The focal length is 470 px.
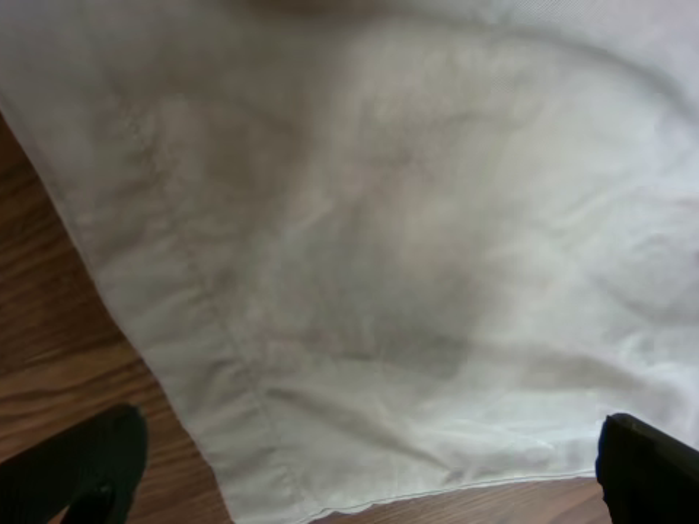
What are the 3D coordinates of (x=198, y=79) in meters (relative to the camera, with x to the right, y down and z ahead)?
(-0.041, -0.050, 0.133)

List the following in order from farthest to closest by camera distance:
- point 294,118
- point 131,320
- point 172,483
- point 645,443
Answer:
point 172,483, point 131,320, point 294,118, point 645,443

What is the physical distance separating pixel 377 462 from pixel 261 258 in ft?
0.346

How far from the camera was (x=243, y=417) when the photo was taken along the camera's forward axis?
0.183 meters

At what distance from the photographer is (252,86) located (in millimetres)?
135

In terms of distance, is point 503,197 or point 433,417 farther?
point 433,417

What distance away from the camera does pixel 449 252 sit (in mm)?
163

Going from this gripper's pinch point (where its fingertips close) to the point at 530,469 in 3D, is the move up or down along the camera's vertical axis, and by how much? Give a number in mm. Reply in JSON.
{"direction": "down", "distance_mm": 63}

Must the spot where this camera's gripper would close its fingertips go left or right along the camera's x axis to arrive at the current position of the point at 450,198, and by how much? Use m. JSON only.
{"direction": "right", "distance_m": 0.029}

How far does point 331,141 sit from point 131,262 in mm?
73

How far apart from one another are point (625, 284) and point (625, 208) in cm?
3.2

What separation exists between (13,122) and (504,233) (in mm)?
151

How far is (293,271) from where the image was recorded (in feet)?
0.524

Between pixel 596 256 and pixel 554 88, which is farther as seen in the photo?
pixel 596 256

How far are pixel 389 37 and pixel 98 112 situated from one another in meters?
0.084

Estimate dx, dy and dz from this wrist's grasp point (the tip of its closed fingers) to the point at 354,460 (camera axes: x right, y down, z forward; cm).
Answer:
(-0.2, 5.0, 10.4)

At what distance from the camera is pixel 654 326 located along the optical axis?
188 mm

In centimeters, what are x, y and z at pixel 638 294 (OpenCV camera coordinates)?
(11.5, 1.3, 18.0)

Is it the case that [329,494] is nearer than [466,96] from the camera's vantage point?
No

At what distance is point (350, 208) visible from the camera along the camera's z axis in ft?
0.501

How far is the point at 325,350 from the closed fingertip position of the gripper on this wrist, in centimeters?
8.0

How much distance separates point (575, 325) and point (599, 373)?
0.099ft

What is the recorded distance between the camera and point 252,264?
15.7 cm

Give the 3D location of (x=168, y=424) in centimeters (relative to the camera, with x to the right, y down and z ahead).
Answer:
(-6.7, 6.1, 18.0)

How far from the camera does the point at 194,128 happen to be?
0.138m

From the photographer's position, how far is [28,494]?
67 millimetres

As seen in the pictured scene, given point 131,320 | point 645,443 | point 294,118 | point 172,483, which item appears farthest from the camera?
point 172,483
